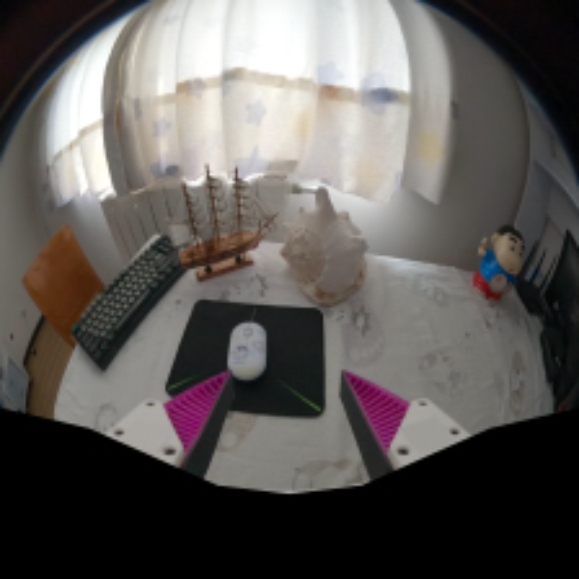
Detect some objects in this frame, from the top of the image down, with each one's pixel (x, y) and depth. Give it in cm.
1. white radiator: [133, 221]; 72.1 cm
2. wooden model ship: [223, 228]; 41.3 cm
3. large white seashell: [324, 252]; 40.4 cm
4. black keyboard: [109, 319]; 32.9 cm
5. white computer mouse: [246, 357]; 31.4 cm
6. black mouse pad: [293, 381]; 32.8 cm

